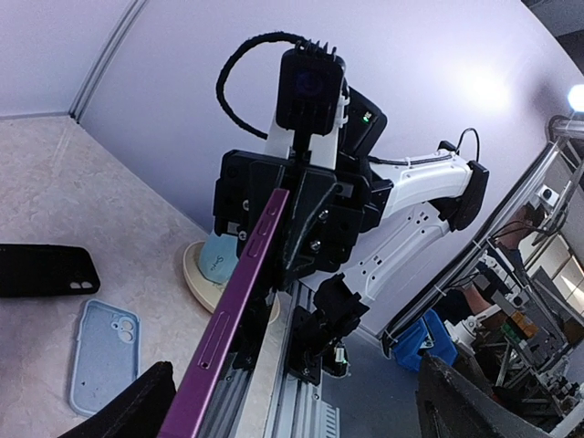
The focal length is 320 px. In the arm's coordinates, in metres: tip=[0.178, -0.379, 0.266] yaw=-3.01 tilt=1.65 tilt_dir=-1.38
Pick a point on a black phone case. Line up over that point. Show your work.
Black phone case: pixel (33, 269)
Going straight down, the gripper lands: below the image
Gap right in the image ≈ -0.207 m
Gap up in the image ≈ 0.189 m
Image right, in the arm's axes = (cos(yaw), sin(yaw)) = (cos(-3.01), sin(-3.01)) = (-0.991, -0.131)
Image up, in the arm's axes = (-sin(yaw), cos(yaw)) = (0.131, -0.991)
Move = gap right × image right + gap up × image up = -0.207 × (-0.991, -0.131) + 0.189 × (0.131, -0.991) = (0.230, -0.160) m
Goal = tip + move = (0.178, -0.379) + (0.230, -0.160) = (0.408, -0.539) m
Length of the move = √(0.230² + (-0.160)²) = 0.280 m
Lined up already (within 0.02 m)? 0.280 ≥ 0.02, so no
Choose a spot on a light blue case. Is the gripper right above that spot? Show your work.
Light blue case: pixel (106, 367)
Going straight down, the gripper lands: below the image
Gap right in the image ≈ -0.065 m
Gap up in the image ≈ 0.142 m
Image right, in the arm's axes = (cos(yaw), sin(yaw)) = (cos(-3.01), sin(-3.01)) = (-0.991, -0.131)
Image up, in the arm's axes = (-sin(yaw), cos(yaw)) = (0.131, -0.991)
Move = gap right × image right + gap up × image up = -0.065 × (-0.991, -0.131) + 0.142 × (0.131, -0.991) = (0.083, -0.132) m
Goal = tip + move = (0.178, -0.379) + (0.083, -0.132) = (0.261, -0.511) m
Length of the move = √(0.083² + (-0.132)²) = 0.156 m
Lined up (within 0.02 m)? 0.156 ≥ 0.02, so no
